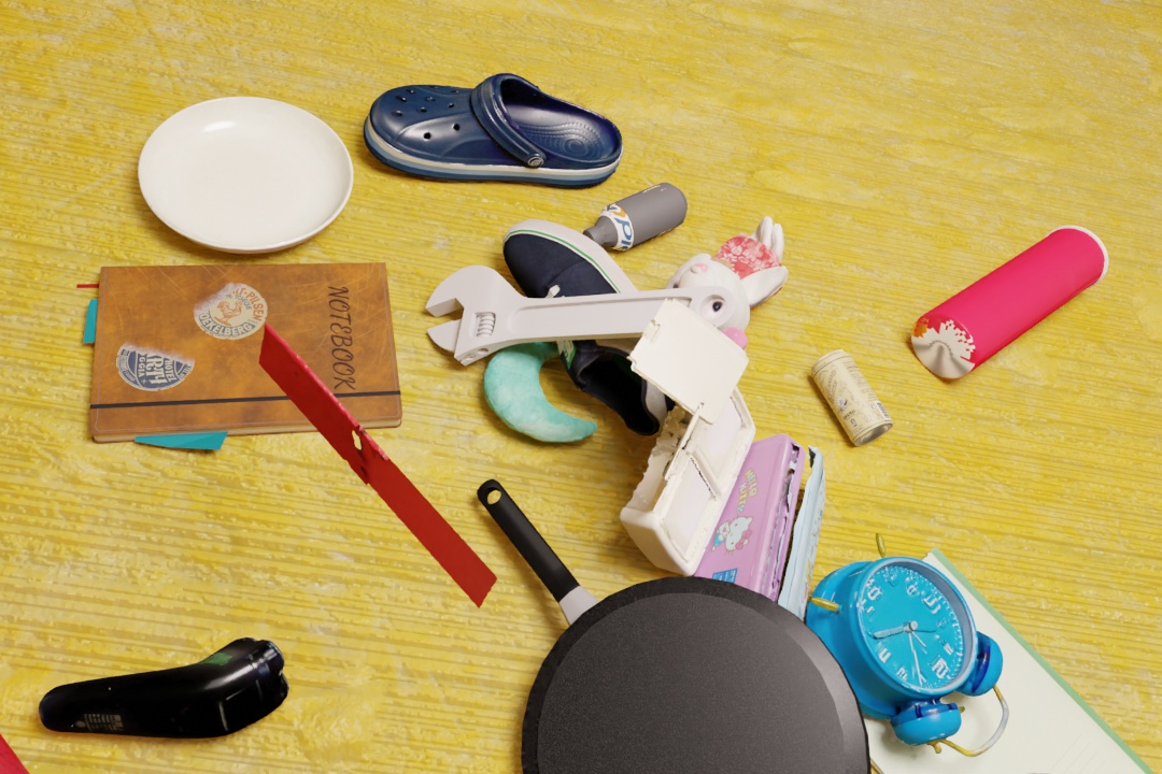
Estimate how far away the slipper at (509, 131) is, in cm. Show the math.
Edges: (363, 122), (622, 139)
True size across the line of sight ≈ 24.7 cm
Apparent size = √((622 − 363)² + (139 − 122)²) = 260 px
Focal length ≈ 990 px
Distance from the camera = focal length × true size / apparent size = 990 × 24.7 / 260 = 94.0 cm
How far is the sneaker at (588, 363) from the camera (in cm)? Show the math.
Edges: (532, 219), (655, 433)
True size across the line of sight ≈ 20.6 cm
Apparent size = √((655 − 532)² + (433 − 219)²) = 247 px
Distance from the camera = focal length × true size / apparent size = 990 × 20.6 / 247 = 82.6 cm
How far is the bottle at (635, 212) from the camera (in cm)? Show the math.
Edges: (587, 236), (684, 195)
True size across the line of sight ≈ 10.0 cm
Apparent size = √((684 − 587)² + (236 − 195)²) = 105 px
Distance from the camera = focal length × true size / apparent size = 990 × 10.0 / 105 = 94.3 cm
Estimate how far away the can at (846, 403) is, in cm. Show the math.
Edges: (823, 355), (876, 438)
True size across the line of sight ≈ 8.7 cm
Apparent size = √((876 − 823)² + (438 − 355)²) = 98 px
Distance from the camera = focal length × true size / apparent size = 990 × 8.7 / 98 = 87.9 cm
